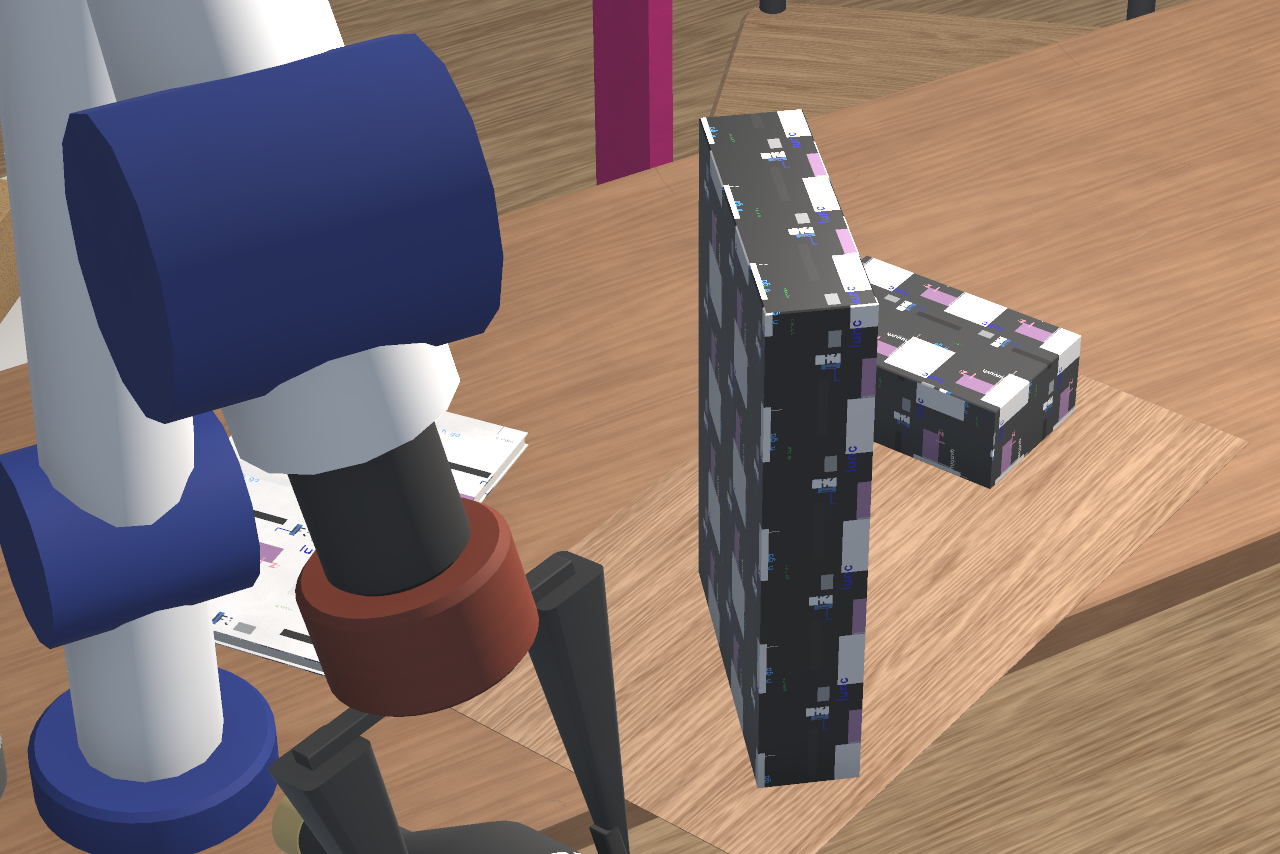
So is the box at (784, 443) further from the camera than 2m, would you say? no
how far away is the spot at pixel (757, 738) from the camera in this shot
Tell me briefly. It's 1.68m away.
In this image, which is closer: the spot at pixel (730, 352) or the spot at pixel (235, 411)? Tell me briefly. Looks like the spot at pixel (235, 411).
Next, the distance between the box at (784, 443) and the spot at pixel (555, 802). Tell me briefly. 0.26m or so.
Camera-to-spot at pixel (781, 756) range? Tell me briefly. 1.68m from the camera.
